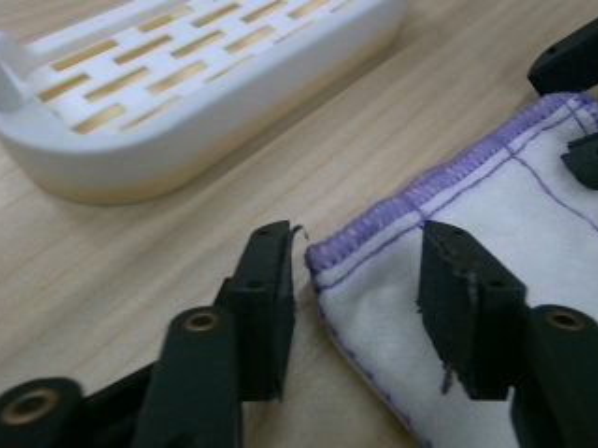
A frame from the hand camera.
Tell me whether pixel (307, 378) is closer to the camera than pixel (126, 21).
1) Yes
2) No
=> 1
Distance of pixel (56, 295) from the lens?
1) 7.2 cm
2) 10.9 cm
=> 2
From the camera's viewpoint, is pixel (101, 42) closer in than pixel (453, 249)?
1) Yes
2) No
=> 2
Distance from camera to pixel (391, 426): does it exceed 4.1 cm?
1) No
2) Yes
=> 2
